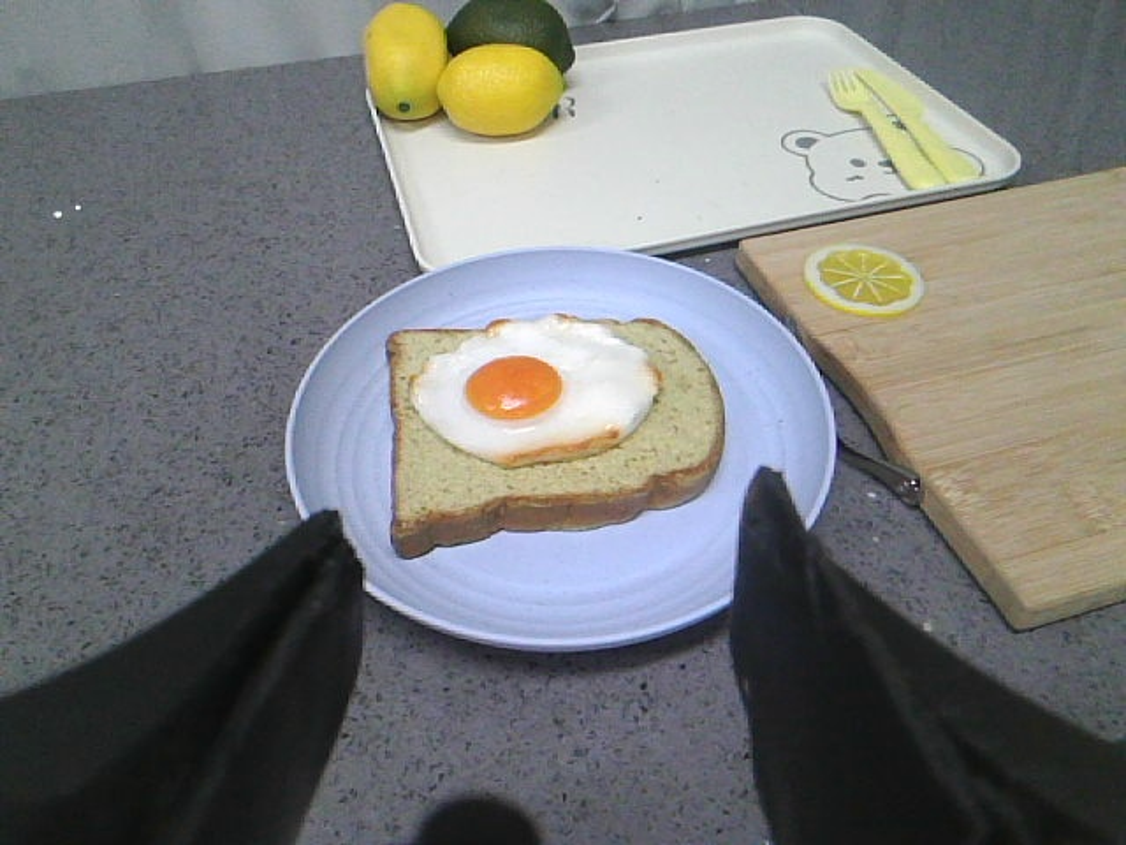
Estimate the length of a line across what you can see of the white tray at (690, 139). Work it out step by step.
Actual span ≈ 37.5 cm
Opposite edges: (397, 191), (933, 91)
Span in the image = sqrt((933 - 397)^2 + (191 - 91)^2) = 545 px
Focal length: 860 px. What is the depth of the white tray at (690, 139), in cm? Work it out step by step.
Depth = focal length * actual span / span in the image = 860 * 37.5 / 545 = 59.2 cm
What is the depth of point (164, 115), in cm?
63.0
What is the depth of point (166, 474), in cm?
37.8
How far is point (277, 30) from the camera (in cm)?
67.6
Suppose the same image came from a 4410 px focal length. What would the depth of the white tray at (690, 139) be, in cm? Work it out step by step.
Depth = focal length * actual span / span in the image = 4410 * 37.5 / 545 = 303.4 cm
